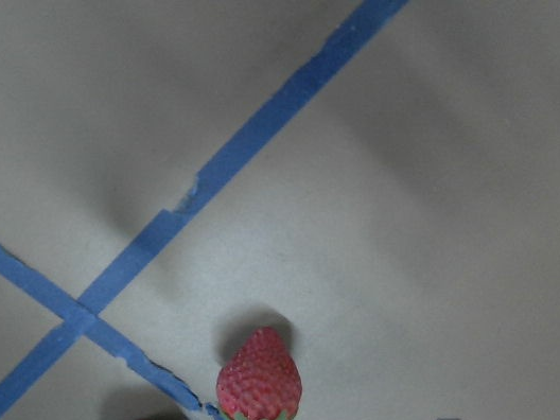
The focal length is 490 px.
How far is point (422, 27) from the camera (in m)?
0.15
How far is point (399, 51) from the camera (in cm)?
15.4
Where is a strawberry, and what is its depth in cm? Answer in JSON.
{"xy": [258, 384], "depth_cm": 17.1}
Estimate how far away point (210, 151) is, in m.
0.16
